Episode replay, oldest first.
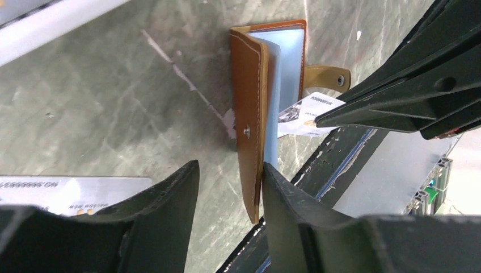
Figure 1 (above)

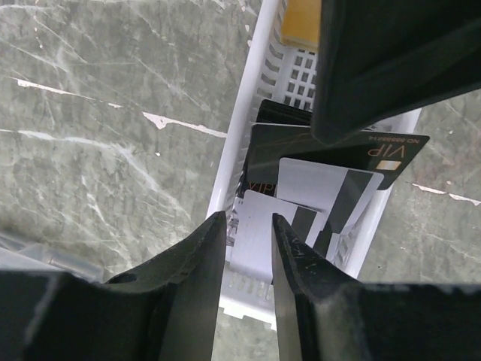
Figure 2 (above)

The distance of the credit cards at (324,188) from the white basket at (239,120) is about 67 mm.
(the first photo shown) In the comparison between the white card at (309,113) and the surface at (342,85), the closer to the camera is the white card at (309,113).
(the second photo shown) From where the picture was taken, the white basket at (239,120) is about 205 mm away.
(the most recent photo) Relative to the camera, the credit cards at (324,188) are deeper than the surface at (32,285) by 155 mm.
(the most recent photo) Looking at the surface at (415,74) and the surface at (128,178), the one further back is the surface at (128,178).
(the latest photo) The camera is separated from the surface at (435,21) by 92 mm.
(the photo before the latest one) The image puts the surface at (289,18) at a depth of 201 mm.
